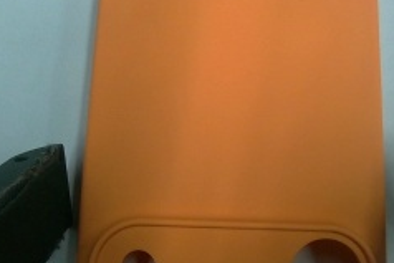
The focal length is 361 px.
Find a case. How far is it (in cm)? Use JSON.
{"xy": [235, 101], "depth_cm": 9.0}
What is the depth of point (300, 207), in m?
0.09
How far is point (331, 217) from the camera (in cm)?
8.7
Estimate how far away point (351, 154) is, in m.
0.09
